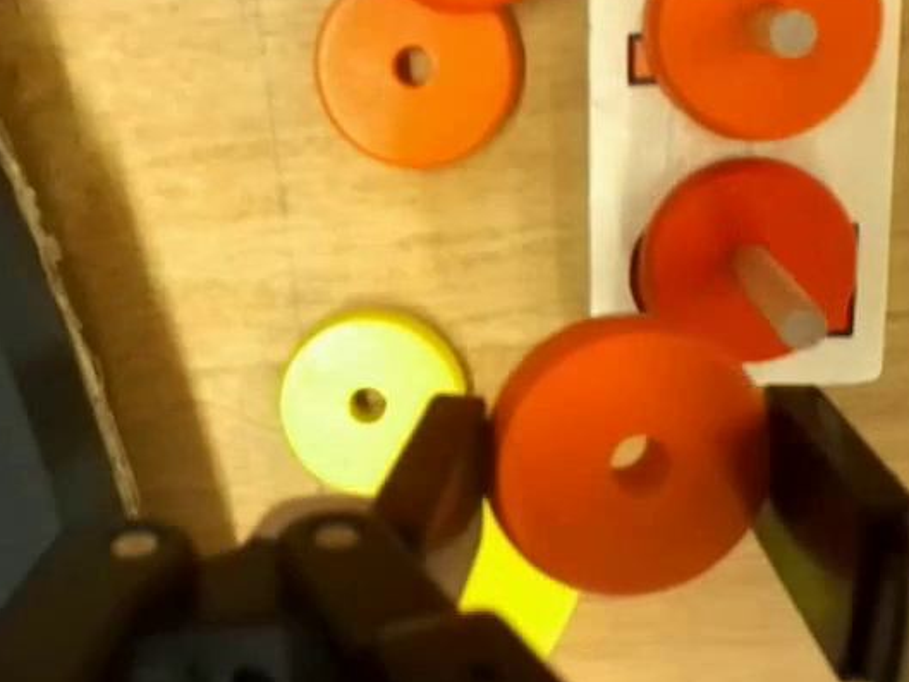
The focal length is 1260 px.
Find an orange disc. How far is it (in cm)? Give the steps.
Location: (581, 490)
Edges: (629, 316), (629, 593)
Size in pixels = 593 - 316 = 277 px
Real size ≈ 3.5 cm
Distance = focal length · real size / size in pixels = 1260 · 3.5 / 277 = 15.9 cm
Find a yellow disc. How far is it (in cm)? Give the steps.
Location: (361, 363)
Edges: (300, 462), (423, 322)
Size in pixels = √((423 - 300)² + (462 - 322)²) = 186 px
Real size ≈ 3.7 cm
Distance = focal length · real size / size in pixels = 1260 · 3.7 / 186 = 25.1 cm
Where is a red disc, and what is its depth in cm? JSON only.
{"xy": [705, 251], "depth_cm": 22.0}
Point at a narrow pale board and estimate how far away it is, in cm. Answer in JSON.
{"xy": [619, 153], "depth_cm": 22.7}
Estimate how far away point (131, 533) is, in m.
0.12
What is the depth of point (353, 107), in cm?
23.1
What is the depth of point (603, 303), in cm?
23.4
